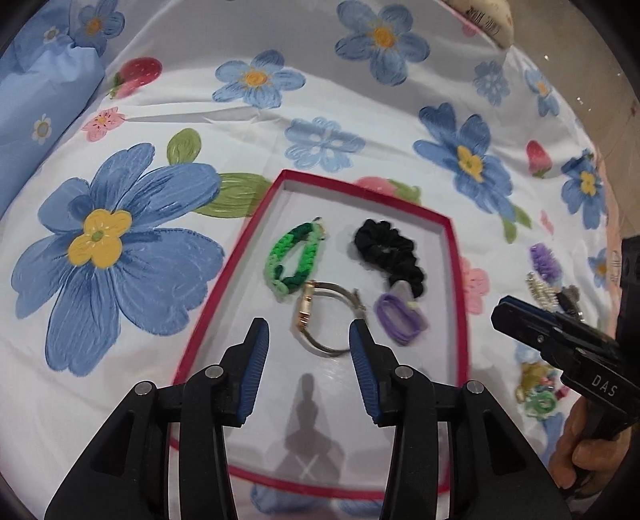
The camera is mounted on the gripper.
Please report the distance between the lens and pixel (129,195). I'd say 217 mm.
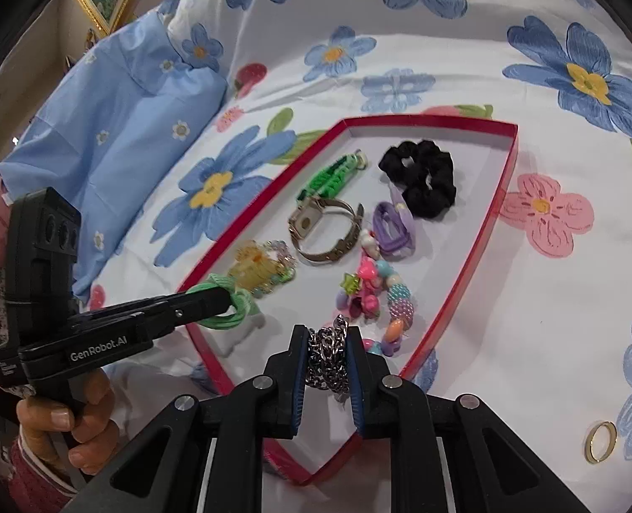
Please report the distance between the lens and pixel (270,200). I'd say 268 mm.
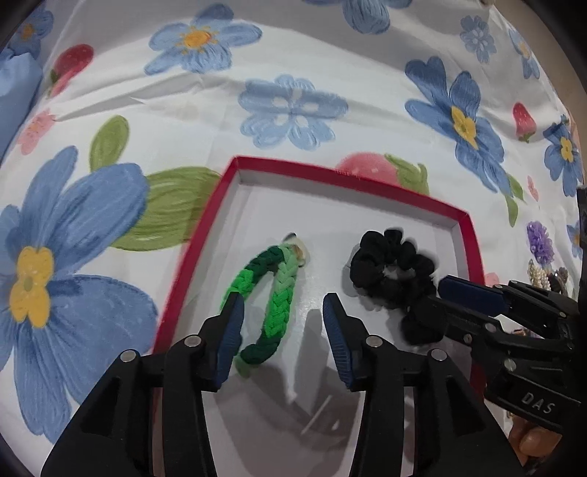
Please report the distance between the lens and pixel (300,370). I'd say 119 mm.
